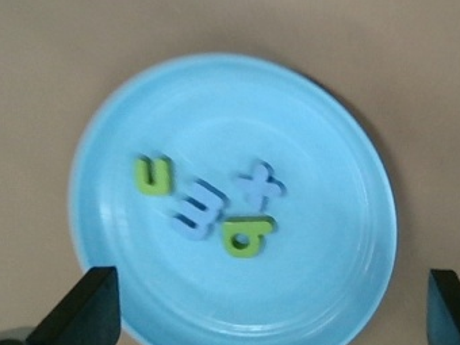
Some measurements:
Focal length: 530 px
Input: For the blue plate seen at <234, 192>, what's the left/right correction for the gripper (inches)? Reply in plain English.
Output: I need to move sideways to line up with the blue plate seen at <234, 192>, and the move is 1.3 in to the left.
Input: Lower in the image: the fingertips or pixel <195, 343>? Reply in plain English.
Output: Pixel <195, 343> is lower in the image.
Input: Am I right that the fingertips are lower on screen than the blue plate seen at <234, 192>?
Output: Yes.
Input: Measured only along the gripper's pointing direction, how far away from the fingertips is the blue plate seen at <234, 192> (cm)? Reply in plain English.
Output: Along the gripper's pointing direction, the blue plate seen at <234, 192> lies ahead of the fingertips by 16.0 cm.
